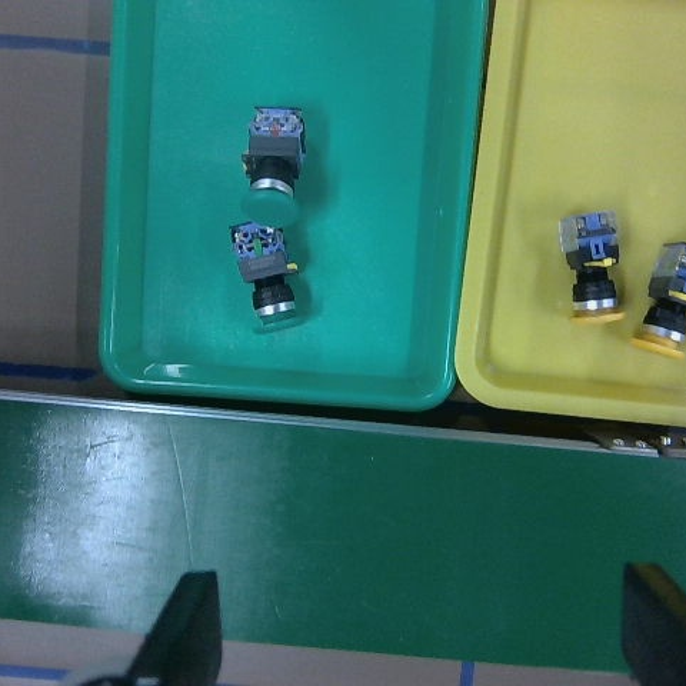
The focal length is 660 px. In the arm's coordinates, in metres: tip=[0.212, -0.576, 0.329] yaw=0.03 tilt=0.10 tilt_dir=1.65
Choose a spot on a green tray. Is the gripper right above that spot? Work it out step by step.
Green tray: pixel (382, 75)
Going straight down, the gripper lands at: (389, 424)
Gap right in the image ≈ 0.000 m
Gap up in the image ≈ 0.244 m
Image right, in the arm's axes = (cos(yaw), sin(yaw)) = (cos(0.03), sin(0.03)) = (1.000, 0.030)
Image up, in the arm's axes = (-sin(yaw), cos(yaw)) = (-0.030, 1.000)
Move = gap right · image right + gap up · image up = 0.000 · (1.000, 0.030) + 0.244 · (-0.030, 1.000) = (-0.007, 0.244) m
New position = tip + move = (0.212, -0.576) + (-0.007, 0.244) = (0.205, -0.332) m
Distance to move = √((-0.007)² + 0.244²) = 0.244 m
Lined up (within 0.02 m)? 0.244 ≥ 0.02, so no
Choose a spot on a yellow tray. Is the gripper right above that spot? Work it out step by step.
Yellow tray: pixel (668, 113)
Going straight down, the gripper lands at: (389, 424)
Gap right in the image ≈ 0.205 m
Gap up in the image ≈ 0.214 m
Image right, in the arm's axes = (cos(yaw), sin(yaw)) = (cos(0.03), sin(0.03)) = (1.000, 0.030)
Image up, in the arm's axes = (-sin(yaw), cos(yaw)) = (-0.030, 1.000)
Move = gap right · image right + gap up · image up = 0.205 · (1.000, 0.030) + 0.214 · (-0.030, 1.000) = (0.199, 0.220) m
New position = tip + move = (0.212, -0.576) + (0.199, 0.220) = (0.411, -0.356) m
Distance to move = √(0.199² + 0.220²) = 0.297 m
Lined up (within 0.02 m)? 0.297 ≥ 0.02, so no
